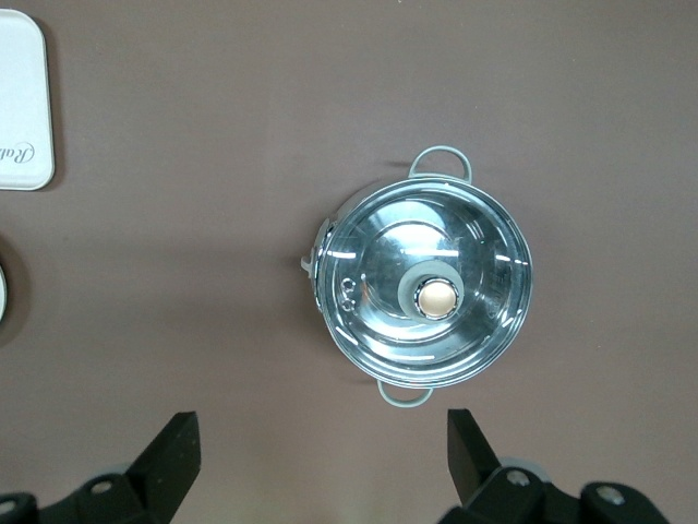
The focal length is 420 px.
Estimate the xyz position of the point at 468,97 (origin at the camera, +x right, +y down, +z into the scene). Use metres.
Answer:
(0.157, -0.223, 0.566)

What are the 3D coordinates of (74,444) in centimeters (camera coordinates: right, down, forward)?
(-41.3, 27.0, 62.2)

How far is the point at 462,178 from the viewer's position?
1.907 ft

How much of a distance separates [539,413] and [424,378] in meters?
0.271

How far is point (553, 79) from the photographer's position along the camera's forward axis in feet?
1.855

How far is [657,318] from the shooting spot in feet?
2.052

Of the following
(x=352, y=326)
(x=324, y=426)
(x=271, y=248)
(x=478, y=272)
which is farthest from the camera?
(x=324, y=426)

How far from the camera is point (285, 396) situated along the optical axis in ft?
2.047

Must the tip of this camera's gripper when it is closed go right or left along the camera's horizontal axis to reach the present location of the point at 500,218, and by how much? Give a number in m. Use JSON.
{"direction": "right", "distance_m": 0.178}

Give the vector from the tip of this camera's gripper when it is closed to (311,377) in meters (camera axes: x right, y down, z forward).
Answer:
(-0.049, 0.107, 0.457)

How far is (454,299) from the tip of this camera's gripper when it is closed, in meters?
0.283

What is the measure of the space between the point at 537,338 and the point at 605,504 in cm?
57.9

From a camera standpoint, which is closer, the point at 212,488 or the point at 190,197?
the point at 190,197

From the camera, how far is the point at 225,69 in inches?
21.58

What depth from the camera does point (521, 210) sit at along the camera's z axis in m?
0.592

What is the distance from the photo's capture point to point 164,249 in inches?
22.94

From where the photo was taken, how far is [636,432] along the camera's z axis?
25.78 inches

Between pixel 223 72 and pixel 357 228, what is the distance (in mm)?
282

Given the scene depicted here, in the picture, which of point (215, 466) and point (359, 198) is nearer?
point (359, 198)

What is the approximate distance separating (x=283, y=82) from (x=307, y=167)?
11.4 cm

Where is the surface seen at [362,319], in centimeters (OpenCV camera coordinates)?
(1.3, 6.5, 49.9)

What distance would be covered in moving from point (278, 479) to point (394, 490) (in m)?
0.181

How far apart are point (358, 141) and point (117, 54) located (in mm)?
330

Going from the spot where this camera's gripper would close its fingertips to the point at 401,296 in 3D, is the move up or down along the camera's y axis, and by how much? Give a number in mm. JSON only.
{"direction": "up", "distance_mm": 26}

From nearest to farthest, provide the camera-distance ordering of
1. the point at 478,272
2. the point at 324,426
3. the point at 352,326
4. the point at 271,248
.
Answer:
the point at 352,326 → the point at 478,272 → the point at 271,248 → the point at 324,426

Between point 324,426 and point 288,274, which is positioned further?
point 324,426

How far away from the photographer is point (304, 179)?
1.887 feet
